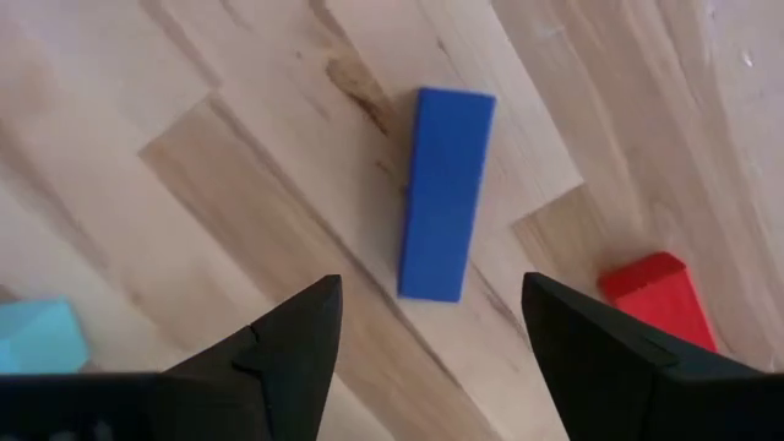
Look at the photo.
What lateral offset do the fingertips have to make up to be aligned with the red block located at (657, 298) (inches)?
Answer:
right 3.5 in
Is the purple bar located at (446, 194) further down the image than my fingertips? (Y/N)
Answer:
N
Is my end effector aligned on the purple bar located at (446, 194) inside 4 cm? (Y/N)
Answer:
Y
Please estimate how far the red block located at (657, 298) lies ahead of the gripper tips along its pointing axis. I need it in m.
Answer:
approximately 0.036 m
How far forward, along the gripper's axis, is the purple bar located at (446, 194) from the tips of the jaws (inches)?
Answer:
approximately 1.4 in
